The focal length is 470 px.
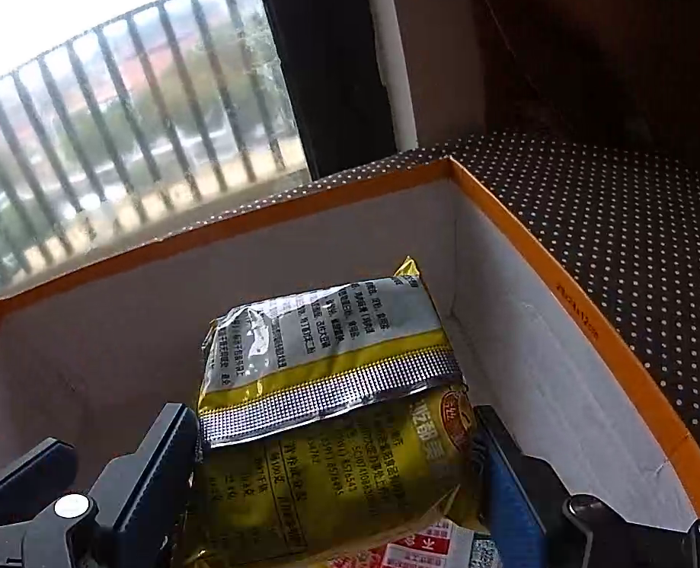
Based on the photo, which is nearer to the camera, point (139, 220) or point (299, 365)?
point (299, 365)

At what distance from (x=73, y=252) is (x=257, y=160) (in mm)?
332

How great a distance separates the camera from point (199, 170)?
2.138 ft

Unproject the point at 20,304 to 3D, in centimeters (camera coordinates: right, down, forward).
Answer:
(-19.2, 1.1, 22.6)

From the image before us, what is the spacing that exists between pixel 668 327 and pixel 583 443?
0.529ft

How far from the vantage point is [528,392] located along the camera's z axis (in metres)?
0.206

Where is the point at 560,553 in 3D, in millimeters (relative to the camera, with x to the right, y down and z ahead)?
(37, 46, 66)

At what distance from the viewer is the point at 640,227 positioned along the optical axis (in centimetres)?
34.6

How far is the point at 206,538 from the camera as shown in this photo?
91 mm

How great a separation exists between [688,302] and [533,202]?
0.168 metres

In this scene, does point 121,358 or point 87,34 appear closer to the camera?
point 121,358

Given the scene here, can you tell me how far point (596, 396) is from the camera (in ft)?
0.485

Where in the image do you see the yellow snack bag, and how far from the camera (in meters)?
(333, 441), 0.096 meters

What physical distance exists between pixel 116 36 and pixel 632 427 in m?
0.655

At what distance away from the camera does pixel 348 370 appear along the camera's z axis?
105mm

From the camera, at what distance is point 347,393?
0.333ft

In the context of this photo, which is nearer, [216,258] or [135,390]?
[216,258]

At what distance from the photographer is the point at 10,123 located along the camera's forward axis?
1.660 ft
